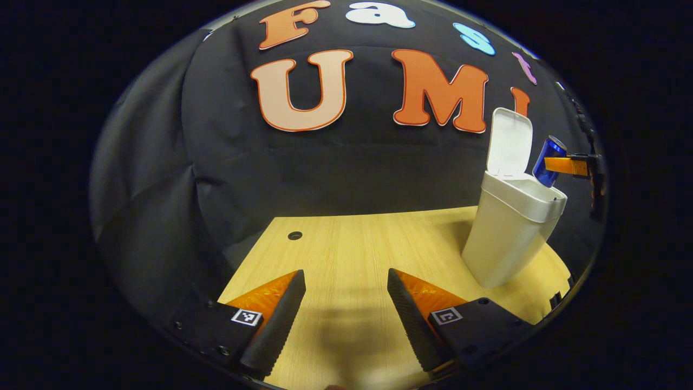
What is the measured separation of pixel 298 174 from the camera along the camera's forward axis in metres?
0.555

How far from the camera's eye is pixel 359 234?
561 mm

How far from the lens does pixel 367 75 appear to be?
0.371 meters

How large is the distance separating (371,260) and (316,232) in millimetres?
225

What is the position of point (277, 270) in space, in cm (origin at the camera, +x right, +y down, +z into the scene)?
(-19.2, 22.5, 41.9)

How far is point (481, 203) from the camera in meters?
0.321

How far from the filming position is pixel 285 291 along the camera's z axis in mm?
104

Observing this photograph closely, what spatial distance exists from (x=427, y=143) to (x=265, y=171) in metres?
0.545

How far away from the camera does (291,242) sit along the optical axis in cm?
53.6

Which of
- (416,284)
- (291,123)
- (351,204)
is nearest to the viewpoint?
(416,284)

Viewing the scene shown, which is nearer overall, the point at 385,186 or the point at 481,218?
the point at 481,218

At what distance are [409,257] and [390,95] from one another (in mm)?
533

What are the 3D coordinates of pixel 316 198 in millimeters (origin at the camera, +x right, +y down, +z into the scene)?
(-104, -1, 606)

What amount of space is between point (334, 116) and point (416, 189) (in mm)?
382

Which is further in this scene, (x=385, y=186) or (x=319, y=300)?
(x=385, y=186)

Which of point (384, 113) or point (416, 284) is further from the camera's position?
point (384, 113)

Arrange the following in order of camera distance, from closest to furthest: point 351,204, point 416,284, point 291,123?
point 416,284 < point 291,123 < point 351,204

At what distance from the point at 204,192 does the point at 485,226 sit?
0.768m

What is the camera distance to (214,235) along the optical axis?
453mm

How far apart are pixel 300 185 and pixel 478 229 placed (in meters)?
0.560

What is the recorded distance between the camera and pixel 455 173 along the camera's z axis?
0.525 meters

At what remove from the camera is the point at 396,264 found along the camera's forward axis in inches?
16.93

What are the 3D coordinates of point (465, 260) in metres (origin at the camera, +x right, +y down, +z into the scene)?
(0.336, 0.197, 0.375)
